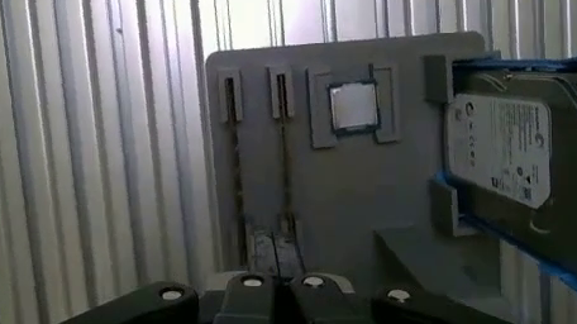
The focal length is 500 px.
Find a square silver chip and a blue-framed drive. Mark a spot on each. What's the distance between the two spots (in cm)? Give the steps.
Square silver chip: at (353, 109), depth ≈ 35.8 cm
Blue-framed drive: at (518, 160), depth ≈ 27.9 cm
Gap in the image plane ≈ 7.9 cm
Depth gap = 35.8 - 27.9 = 7.9 cm
Straight-line distance = √(gap in the image plane² + depth gap²) = √(7.9² + 7.9²) = 11.2 cm
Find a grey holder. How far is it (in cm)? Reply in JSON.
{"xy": [334, 194], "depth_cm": 37.4}
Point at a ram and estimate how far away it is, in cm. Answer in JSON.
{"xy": [237, 174], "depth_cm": 37.1}
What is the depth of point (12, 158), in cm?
37.6
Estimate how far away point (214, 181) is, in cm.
38.3
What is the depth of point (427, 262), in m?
0.308
